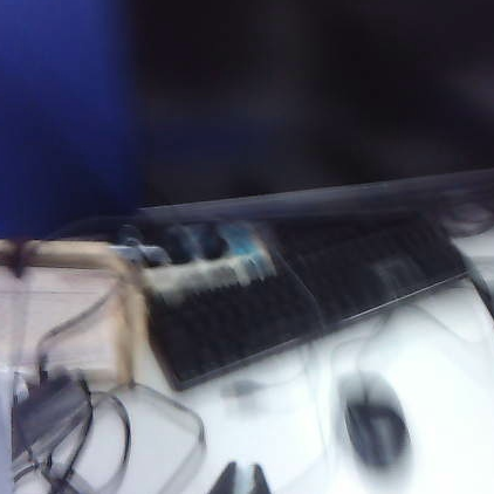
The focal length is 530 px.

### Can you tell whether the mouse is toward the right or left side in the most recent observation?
right

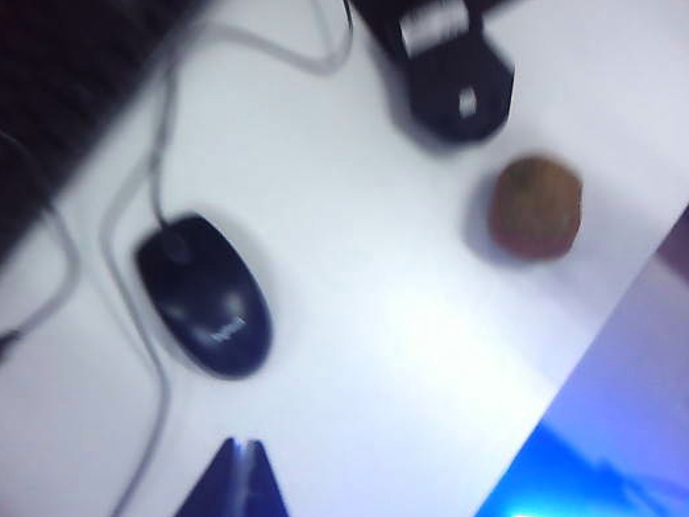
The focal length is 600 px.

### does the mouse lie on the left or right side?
left

